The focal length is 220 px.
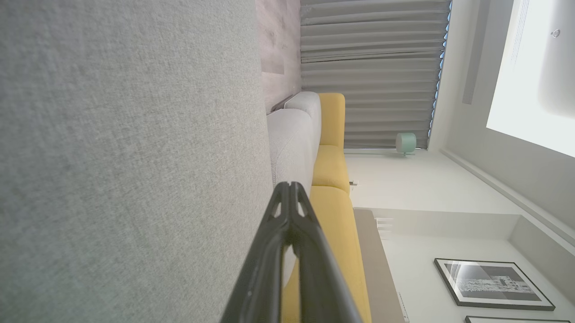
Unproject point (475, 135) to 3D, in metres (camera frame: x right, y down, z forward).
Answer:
(2.427, -0.470, 2.769)

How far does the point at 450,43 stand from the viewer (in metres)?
2.903

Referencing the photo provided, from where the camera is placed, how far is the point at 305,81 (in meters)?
3.450

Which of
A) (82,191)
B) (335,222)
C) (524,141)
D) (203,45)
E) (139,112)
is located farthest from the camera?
(524,141)

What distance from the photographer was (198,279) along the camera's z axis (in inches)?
7.15

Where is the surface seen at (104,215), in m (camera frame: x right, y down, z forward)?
(-0.092, 0.022, 0.108)

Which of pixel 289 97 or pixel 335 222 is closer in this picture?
pixel 335 222

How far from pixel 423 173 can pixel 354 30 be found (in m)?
2.201

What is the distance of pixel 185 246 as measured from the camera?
0.543ft

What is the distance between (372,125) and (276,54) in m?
2.248

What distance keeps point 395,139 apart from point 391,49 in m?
1.287

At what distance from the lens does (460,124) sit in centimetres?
308.6

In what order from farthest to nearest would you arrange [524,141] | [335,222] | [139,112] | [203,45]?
1. [524,141]
2. [335,222]
3. [203,45]
4. [139,112]

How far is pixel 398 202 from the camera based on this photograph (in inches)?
82.37

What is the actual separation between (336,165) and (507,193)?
171.7 cm

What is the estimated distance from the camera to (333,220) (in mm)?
1362

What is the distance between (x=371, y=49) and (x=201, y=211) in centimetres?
369.8

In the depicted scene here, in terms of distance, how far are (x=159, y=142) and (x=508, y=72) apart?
11.168 ft

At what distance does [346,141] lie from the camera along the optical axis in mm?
3711

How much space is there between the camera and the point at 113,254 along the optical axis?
4.44 inches

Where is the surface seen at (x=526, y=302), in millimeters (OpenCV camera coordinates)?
(1553, 851, 1317)

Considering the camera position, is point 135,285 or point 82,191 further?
point 135,285

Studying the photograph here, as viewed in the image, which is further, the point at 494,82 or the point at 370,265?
the point at 494,82
